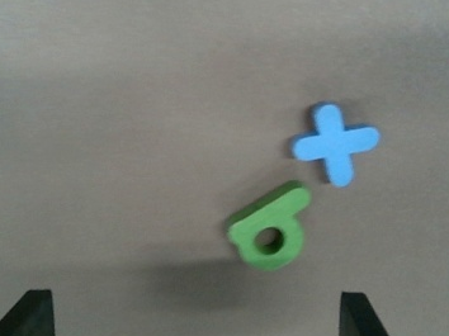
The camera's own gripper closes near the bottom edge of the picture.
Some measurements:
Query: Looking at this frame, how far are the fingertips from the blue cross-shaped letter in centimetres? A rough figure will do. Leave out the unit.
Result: 8
